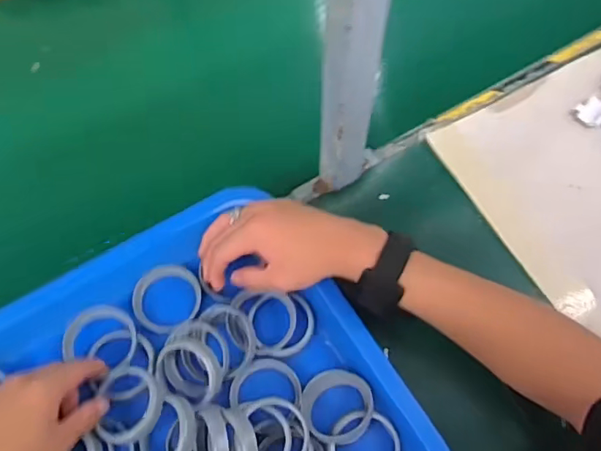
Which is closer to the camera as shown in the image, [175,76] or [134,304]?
[134,304]

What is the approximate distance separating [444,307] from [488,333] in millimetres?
38

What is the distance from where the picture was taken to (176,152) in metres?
0.692

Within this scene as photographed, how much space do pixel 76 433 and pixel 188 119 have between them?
1.337ft

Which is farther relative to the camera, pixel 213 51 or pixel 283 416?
pixel 213 51

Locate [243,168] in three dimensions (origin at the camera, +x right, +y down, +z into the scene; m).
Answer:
(-0.076, -0.075, 0.733)

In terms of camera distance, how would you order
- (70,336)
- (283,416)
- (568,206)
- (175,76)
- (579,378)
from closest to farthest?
(579,378), (283,416), (70,336), (568,206), (175,76)

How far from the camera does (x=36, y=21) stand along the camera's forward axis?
0.650 meters

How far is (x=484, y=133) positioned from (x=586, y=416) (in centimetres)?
29.8

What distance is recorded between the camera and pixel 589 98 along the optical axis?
22.49 inches

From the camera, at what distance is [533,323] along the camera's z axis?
0.407 metres

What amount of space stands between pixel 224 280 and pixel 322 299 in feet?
0.280

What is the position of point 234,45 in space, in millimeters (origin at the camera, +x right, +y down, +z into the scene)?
(-82, -223, 698)

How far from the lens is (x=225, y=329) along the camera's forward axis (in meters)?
0.470

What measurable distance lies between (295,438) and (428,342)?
153mm

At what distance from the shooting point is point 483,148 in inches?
22.17

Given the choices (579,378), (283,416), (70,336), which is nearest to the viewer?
(579,378)

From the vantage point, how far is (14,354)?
0.462 metres

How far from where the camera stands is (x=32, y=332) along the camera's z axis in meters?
0.470

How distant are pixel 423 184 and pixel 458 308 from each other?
0.552ft

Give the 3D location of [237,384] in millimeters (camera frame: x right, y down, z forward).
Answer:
(-53, 133, 453)

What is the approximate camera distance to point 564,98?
1.899 ft

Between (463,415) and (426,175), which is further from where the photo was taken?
(426,175)
